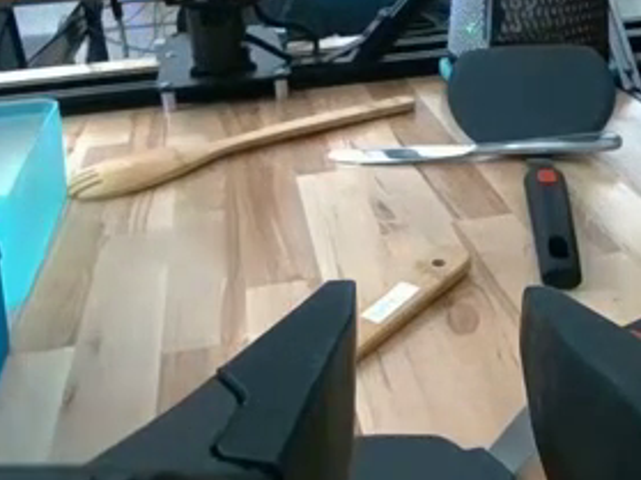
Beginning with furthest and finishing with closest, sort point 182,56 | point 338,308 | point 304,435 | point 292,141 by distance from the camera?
point 182,56
point 292,141
point 338,308
point 304,435

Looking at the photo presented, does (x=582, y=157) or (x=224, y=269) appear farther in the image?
(x=582, y=157)

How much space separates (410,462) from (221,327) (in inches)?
5.76

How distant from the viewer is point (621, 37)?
0.672 meters

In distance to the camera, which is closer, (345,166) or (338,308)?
(338,308)

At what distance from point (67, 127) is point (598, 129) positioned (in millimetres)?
483

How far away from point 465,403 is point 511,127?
11.84 inches

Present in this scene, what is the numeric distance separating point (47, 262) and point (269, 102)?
1.024 ft

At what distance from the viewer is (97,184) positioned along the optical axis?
0.574m

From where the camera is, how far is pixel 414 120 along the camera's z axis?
0.650 m

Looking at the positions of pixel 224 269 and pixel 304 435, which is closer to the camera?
pixel 304 435

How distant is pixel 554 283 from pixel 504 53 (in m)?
0.262

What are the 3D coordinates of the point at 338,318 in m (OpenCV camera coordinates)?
(0.002, 0.010, 0.092)

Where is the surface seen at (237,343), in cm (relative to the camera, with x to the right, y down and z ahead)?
(-4.2, 5.3, 39.3)

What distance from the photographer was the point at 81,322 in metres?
0.422

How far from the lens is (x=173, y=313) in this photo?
42.2 cm

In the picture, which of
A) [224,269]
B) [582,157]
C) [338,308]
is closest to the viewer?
[338,308]

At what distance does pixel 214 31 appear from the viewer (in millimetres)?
721

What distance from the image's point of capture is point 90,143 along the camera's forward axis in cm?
67.6

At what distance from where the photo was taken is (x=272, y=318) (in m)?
0.408

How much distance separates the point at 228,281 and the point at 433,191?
16.7 centimetres

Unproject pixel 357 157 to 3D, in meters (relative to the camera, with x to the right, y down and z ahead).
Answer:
(0.030, -0.066, 0.585)

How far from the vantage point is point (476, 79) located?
0.592 m
